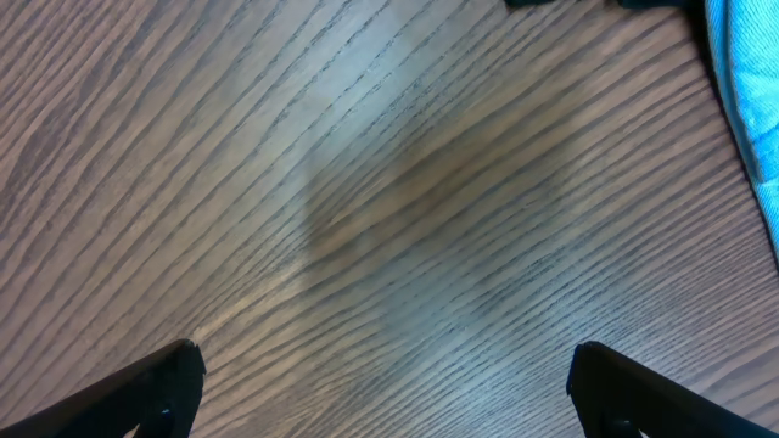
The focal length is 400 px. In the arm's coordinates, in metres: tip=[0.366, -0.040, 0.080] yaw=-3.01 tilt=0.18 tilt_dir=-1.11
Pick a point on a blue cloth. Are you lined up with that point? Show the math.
Blue cloth: at (743, 20)
Spot straight below the gripper: (398, 244)
Gap right in the picture ≈ 0.116 m
Gap up in the picture ≈ 0.090 m
Picture right, in the arm's axes = (cos(yaw), sin(yaw)) = (cos(-3.01), sin(-3.01)) = (-0.991, -0.131)
Picture up, in the arm's axes = (-sin(yaw), cos(yaw)) = (0.131, -0.991)
Move = gap right × picture right + gap up × picture up = 0.116 × (-0.991, -0.131) + 0.090 × (0.131, -0.991) = (-0.103, -0.104) m
Goal = tip + move = (0.366, -0.040) + (-0.103, -0.104) = (0.263, -0.144) m
Distance to move = √((-0.103)² + (-0.104)²) = 0.146 m
Lined up (within 0.02 m)? 0.146 ≥ 0.02, so no
